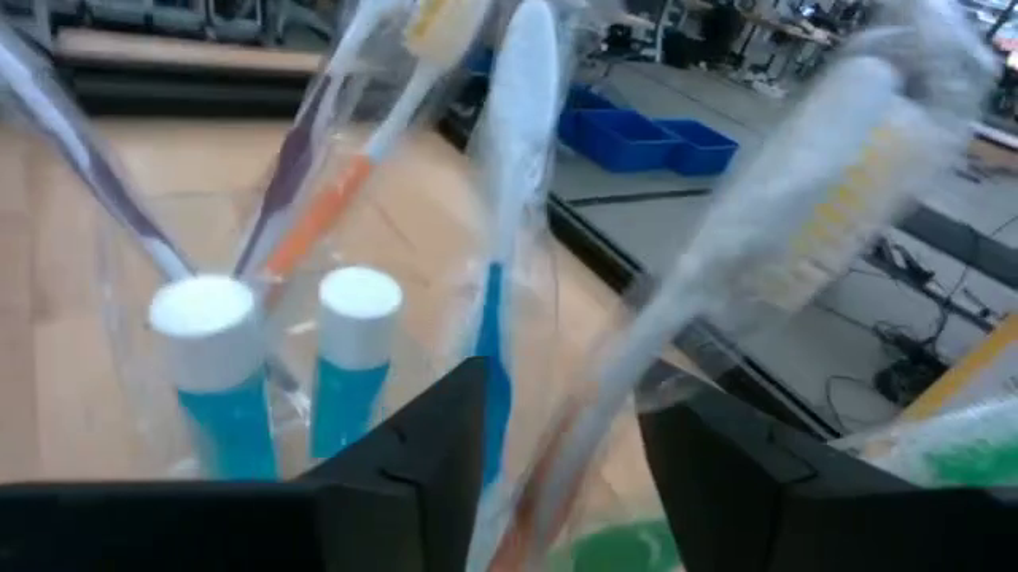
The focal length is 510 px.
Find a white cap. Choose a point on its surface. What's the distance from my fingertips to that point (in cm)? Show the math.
Where the fingertips would meet: at (561, 376), depth: about 10.9 cm
White cap: at (358, 291), depth: about 14.0 cm
Forward = object depth - fingertip depth = 14.0 - 10.9 = 3.1 cm
Right of the fingertips: about -5.2 cm
Down from the fingertips: about -1.8 cm
Total distance = sqrt(forward^2 + right^2 + down^2) = sqrt(3.1^2 + (-5.2)^2 + (-1.8)^2) = 6.3 cm
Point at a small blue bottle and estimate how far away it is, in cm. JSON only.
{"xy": [202, 310], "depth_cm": 12.1}
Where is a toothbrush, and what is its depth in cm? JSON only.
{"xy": [525, 81], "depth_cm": 10.7}
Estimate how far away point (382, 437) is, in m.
0.069
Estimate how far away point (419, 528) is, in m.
0.058
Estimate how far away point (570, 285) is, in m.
0.348
